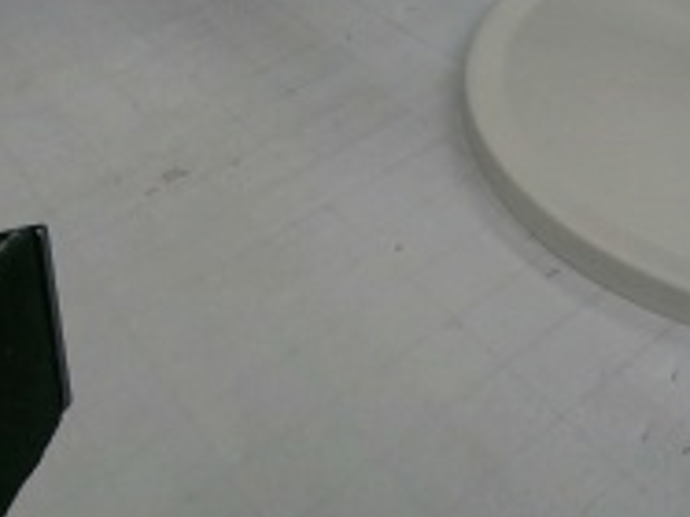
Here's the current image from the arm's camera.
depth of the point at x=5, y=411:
78 mm
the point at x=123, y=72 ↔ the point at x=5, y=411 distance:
256 mm
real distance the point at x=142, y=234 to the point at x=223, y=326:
49 mm
